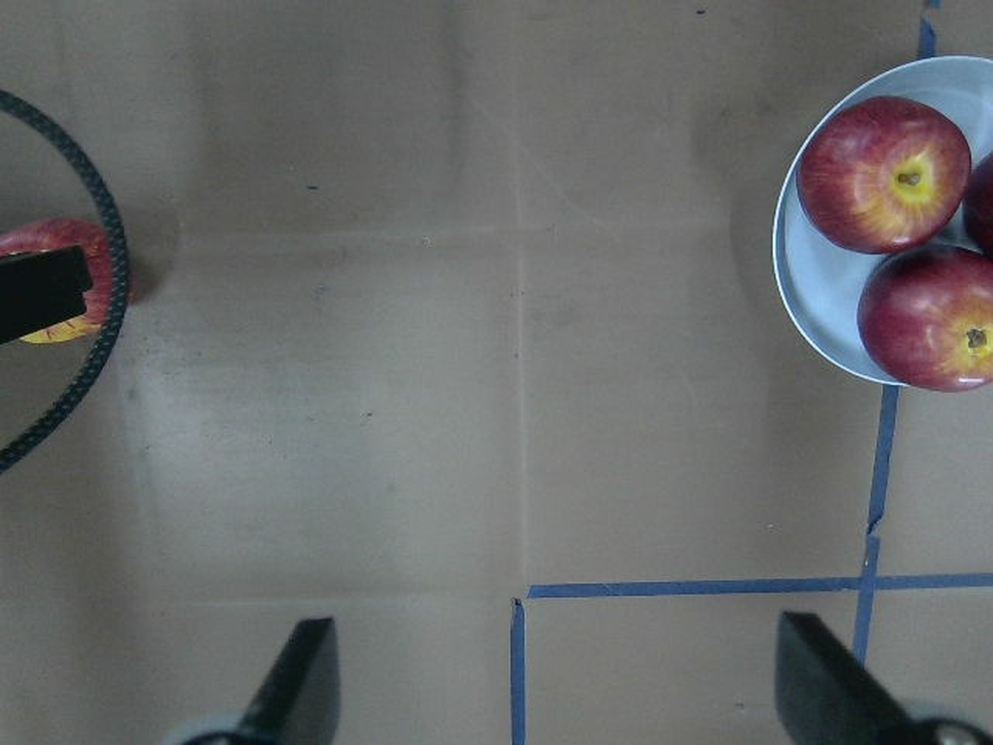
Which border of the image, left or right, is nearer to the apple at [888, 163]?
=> right
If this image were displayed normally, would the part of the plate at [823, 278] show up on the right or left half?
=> right
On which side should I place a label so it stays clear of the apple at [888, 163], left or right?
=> left
